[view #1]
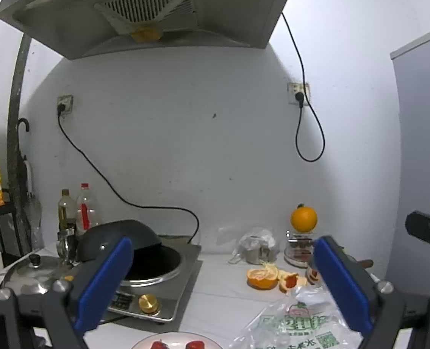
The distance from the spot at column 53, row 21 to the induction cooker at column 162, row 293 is 35.6 inches.
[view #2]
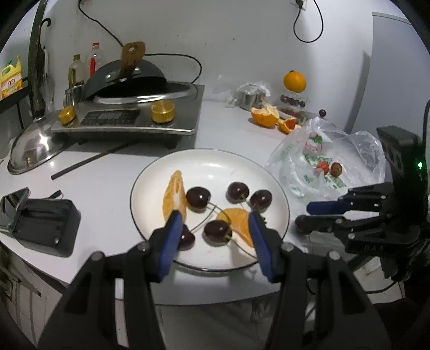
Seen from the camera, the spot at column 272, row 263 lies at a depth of 2.7 inches.
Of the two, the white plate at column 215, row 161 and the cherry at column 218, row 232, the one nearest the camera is the cherry.
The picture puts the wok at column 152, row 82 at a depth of 15.3 inches.
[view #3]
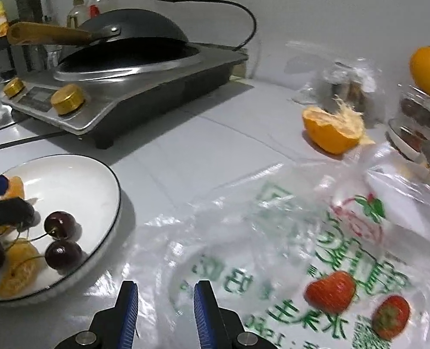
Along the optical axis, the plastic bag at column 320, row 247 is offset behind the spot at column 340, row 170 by 1.4 inches.
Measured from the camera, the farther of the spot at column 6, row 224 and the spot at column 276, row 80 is the spot at column 276, row 80.
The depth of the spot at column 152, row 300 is 6.7 inches.
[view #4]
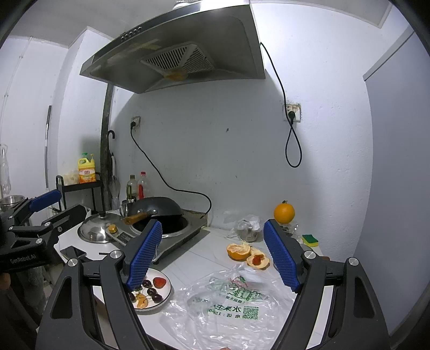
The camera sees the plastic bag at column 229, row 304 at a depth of 14.2 inches.
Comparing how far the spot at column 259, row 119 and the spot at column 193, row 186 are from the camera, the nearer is the spot at column 259, row 119.
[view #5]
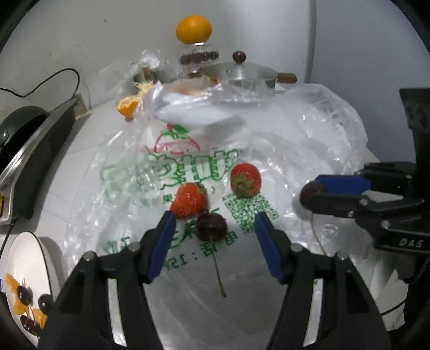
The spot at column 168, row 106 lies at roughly 5.6 inches from the camera.
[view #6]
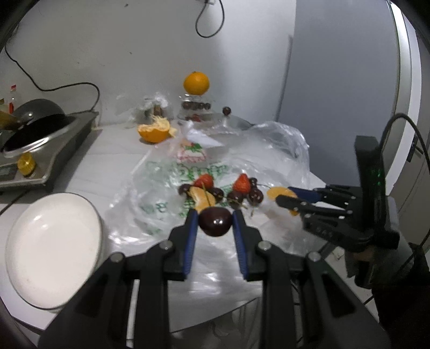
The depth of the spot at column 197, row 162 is 13.0 inches.
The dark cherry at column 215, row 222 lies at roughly 4.4 inches from the camera.
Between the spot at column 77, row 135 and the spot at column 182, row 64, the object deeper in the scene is the spot at column 182, row 64.
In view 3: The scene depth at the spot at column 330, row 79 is 17.5 inches.
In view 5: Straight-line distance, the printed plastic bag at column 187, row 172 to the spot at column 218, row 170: 1.5 inches.
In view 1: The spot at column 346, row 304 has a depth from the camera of 2.8 inches.
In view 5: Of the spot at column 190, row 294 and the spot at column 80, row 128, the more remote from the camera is the spot at column 80, row 128.
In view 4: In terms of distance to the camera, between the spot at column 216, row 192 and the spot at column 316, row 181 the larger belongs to the spot at column 216, row 192.
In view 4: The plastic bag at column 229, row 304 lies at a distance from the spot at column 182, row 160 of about 30.4 inches.
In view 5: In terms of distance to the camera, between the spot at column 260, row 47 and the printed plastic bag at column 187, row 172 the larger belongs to the spot at column 260, row 47.
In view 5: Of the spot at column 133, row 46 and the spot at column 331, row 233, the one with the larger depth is the spot at column 133, row 46.
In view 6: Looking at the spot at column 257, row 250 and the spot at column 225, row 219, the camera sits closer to the spot at column 257, row 250.
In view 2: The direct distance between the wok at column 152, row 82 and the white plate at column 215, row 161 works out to 12.7 inches.
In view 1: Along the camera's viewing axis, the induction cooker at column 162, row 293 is 18.6 inches out.
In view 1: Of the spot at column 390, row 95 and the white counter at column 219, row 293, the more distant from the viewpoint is the spot at column 390, row 95.
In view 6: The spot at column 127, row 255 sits 6.4 inches from the camera.
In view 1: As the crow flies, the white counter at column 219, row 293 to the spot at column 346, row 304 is 23.8 inches.
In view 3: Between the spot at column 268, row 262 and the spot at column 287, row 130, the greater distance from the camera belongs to the spot at column 287, row 130.
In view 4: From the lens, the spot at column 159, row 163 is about 39.9 inches away.
